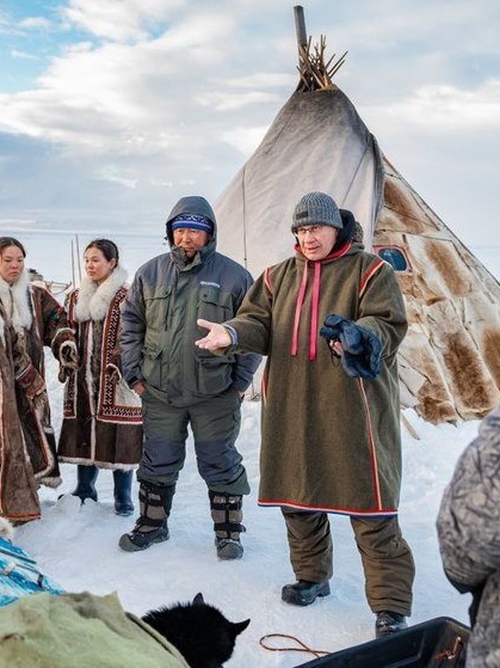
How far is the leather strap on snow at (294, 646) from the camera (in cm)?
280.7
